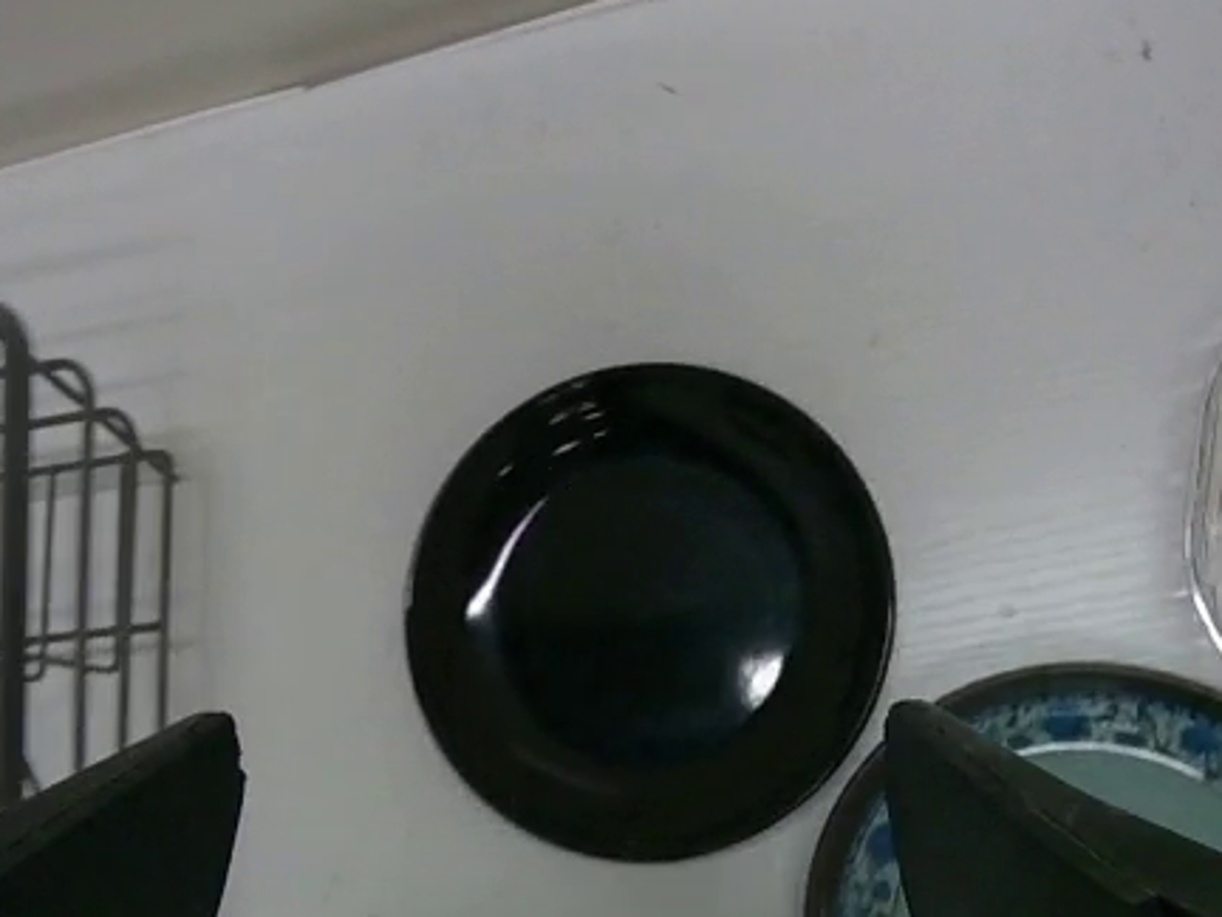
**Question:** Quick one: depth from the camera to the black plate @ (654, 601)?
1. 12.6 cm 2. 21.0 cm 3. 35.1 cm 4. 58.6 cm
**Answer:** 3. 35.1 cm

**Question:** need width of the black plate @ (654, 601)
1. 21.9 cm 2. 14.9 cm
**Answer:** 2. 14.9 cm

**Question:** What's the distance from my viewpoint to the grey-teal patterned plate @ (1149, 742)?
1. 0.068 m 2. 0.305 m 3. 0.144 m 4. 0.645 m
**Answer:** 2. 0.305 m

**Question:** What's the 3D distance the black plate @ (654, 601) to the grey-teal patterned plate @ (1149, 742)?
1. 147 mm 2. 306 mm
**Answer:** 1. 147 mm

